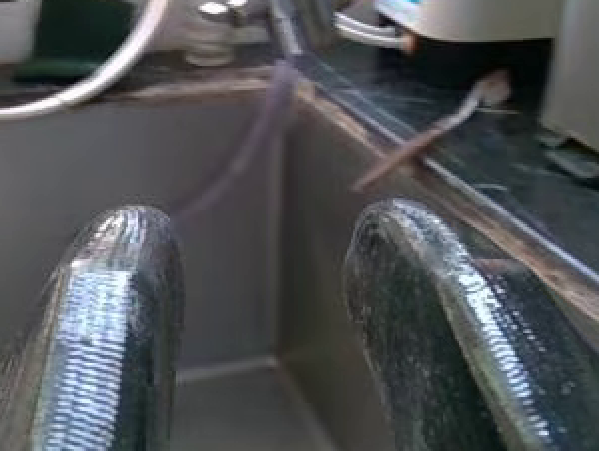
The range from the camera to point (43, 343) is 6.5 cm.
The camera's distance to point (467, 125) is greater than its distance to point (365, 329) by 32.3 cm.
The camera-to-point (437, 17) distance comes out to 46.8 cm.
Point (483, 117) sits 43.6 cm from the camera.
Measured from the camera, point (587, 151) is 38.2 cm away.
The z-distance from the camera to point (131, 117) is 48.8 cm.
